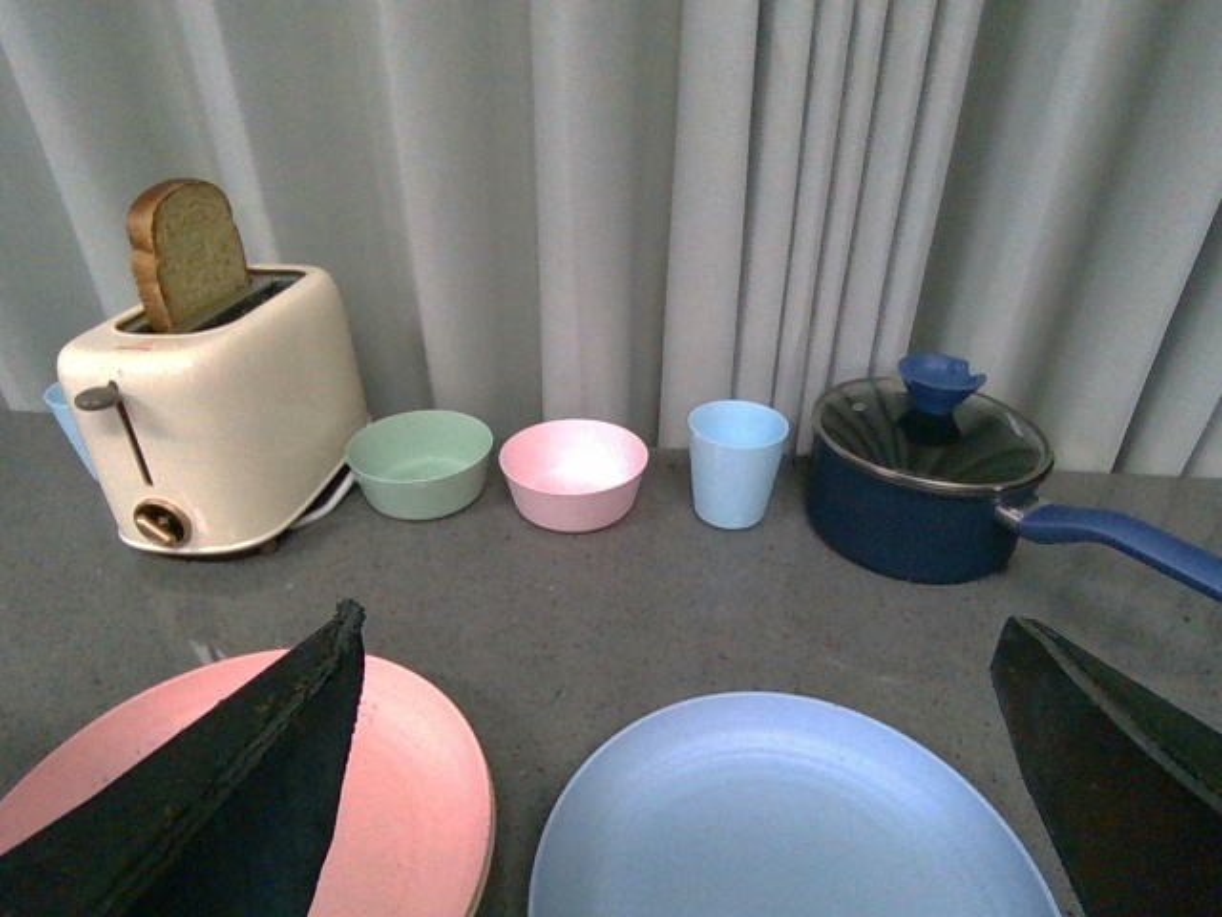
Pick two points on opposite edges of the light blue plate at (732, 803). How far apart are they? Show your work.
Real size ≈ 20.9 cm
Opposite edges: (556, 805), (990, 805)
Apparent size = 990 − 556 = 434 px
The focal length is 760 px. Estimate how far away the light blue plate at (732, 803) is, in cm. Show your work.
Distance from the camera = focal length × real size ÷ apparent size = 760 × 20.9 ÷ 434 = 36.6 cm
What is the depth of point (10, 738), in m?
0.423
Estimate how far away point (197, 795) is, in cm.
6.7
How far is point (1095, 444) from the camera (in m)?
0.669
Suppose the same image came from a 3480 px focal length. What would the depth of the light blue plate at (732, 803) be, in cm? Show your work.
Distance from the camera = focal length × real size ÷ apparent size = 3480 × 20.9 ÷ 434 = 167.6 cm
